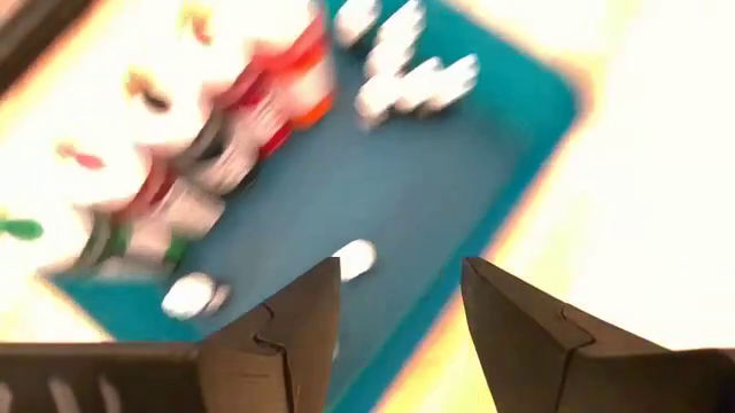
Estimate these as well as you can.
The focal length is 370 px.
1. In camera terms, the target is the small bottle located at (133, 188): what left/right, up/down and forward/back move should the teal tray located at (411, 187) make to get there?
12.8 cm to the left / 0.6 cm down / 9.0 cm back.
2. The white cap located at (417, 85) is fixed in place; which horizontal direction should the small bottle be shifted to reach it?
Right.
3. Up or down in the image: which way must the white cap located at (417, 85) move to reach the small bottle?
Down.
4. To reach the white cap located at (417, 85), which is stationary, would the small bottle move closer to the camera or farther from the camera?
Farther.
